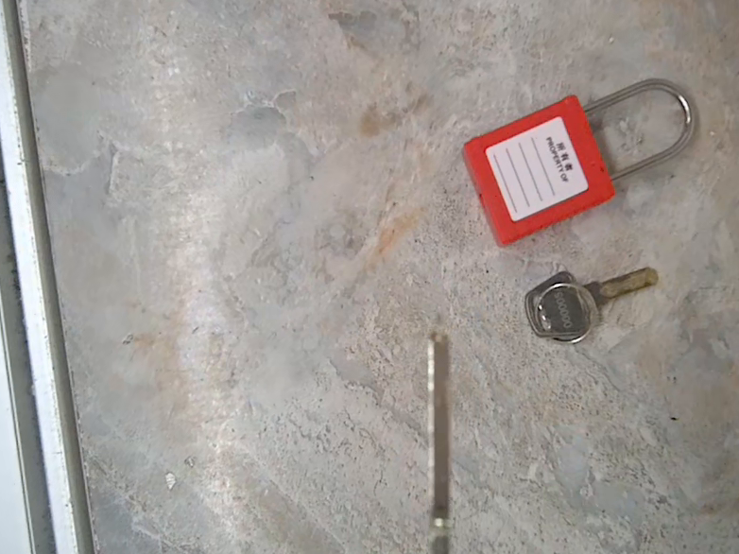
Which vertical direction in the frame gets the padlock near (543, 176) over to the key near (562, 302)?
down
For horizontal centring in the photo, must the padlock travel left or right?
left
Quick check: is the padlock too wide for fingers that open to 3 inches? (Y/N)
N
